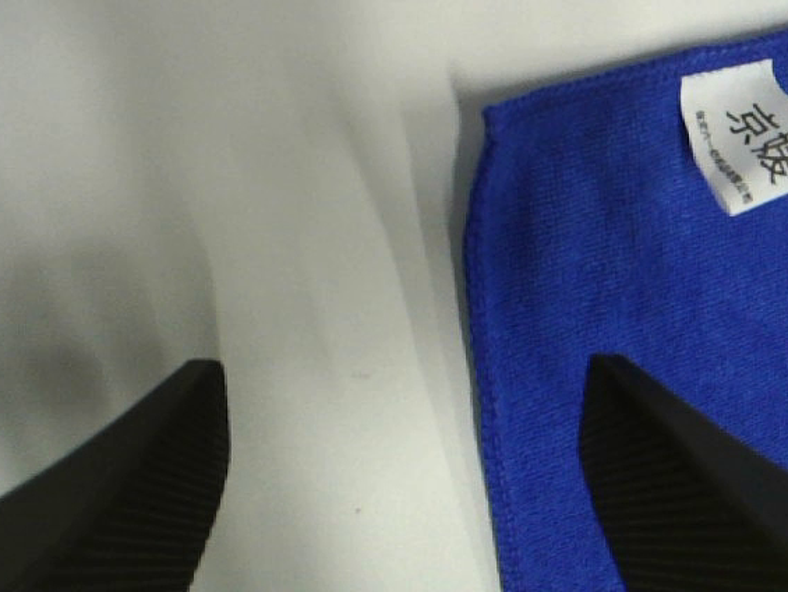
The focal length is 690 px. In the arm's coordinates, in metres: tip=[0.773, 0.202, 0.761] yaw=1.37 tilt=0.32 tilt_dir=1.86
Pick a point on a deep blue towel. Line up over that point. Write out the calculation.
Deep blue towel: at (603, 249)
Where the gripper would land: (359, 340)
Error right in the image: about 0.059 m
Error up in the image: about 0.018 m
Image right, in the arm's axes = (cos(yaw), sin(yaw)) = (cos(1.37), sin(1.37)) = (0.199, 0.980)
Image up, in the arm's axes = (-sin(yaw), cos(yaw)) = (-0.980, 0.199)
Move = error right * image right + error up * image up = 0.059 * (0.199, 0.980) + 0.018 * (-0.980, 0.199) = (-0.006, 0.061) m
New position = tip + move = (0.773, 0.202) + (-0.006, 0.061) = (0.767, 0.263) m
Distance to move = sqrt((-0.006)^2 + 0.061^2) = 0.061 m
Lined up to begin with (within 0.02 m)? 0.061 >= 0.02, so no
